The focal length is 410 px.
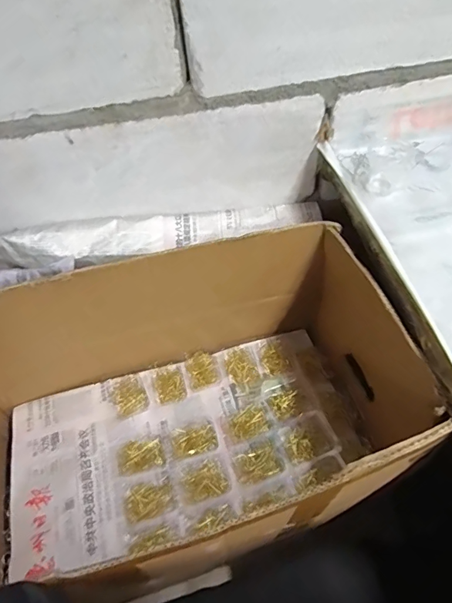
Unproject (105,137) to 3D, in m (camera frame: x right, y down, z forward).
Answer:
(-0.172, -0.234, 0.590)

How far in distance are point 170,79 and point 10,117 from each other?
220 mm

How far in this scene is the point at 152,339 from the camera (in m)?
0.716

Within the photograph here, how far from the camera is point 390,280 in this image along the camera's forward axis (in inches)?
20.50

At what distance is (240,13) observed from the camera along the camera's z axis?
496 millimetres

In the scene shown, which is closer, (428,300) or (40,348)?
(428,300)

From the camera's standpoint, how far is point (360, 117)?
2.049 feet

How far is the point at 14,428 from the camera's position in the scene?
0.688 meters

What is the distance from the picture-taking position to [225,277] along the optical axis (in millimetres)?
647

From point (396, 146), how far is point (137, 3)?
0.423 metres

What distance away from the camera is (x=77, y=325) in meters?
0.634

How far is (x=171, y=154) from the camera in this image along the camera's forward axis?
627 millimetres

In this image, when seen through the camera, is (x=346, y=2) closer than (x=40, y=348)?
Yes

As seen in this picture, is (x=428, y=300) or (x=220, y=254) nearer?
(x=428, y=300)

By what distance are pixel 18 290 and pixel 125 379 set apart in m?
0.272

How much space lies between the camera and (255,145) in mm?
638

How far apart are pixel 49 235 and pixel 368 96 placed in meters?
0.523

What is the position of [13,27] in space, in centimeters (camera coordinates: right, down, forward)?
(-24.0, -30.9, 46.5)

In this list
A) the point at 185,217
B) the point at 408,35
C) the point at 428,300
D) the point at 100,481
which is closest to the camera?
the point at 428,300

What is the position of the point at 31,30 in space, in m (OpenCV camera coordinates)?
(-0.222, -0.309, 0.470)

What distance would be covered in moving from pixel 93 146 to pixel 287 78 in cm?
29.0

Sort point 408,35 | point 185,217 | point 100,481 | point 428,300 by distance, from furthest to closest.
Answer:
point 185,217, point 100,481, point 408,35, point 428,300

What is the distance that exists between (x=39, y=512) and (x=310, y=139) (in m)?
0.698
